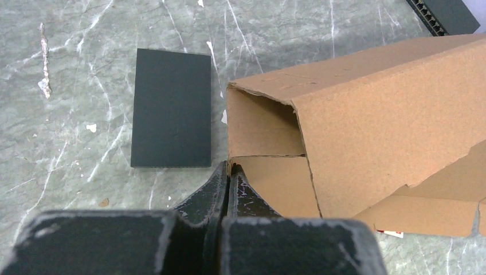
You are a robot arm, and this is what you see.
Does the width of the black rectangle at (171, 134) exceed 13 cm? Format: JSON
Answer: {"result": false}
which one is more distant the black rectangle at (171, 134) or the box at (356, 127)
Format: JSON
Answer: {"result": "black rectangle"}
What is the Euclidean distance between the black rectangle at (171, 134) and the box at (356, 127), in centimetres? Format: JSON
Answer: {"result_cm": 25.3}
